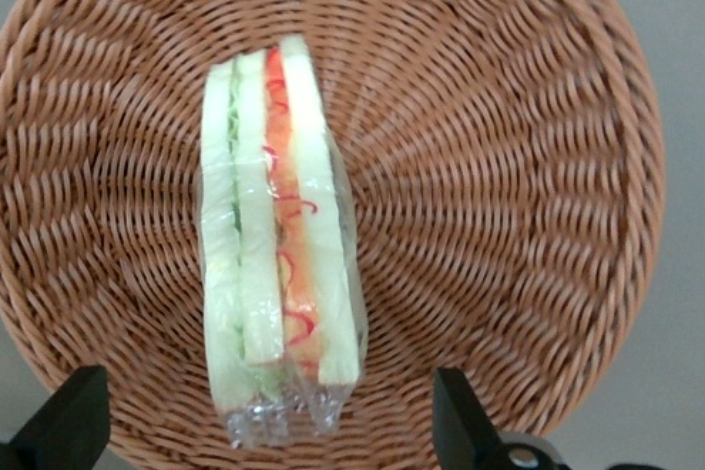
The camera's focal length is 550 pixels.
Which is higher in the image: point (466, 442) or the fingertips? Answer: the fingertips
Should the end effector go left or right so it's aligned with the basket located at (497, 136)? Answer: right
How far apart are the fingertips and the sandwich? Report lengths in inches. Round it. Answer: 2 inches
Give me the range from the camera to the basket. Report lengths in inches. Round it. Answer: 10 inches
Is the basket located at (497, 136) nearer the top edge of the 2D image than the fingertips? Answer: yes
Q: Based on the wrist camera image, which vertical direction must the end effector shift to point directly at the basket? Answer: up
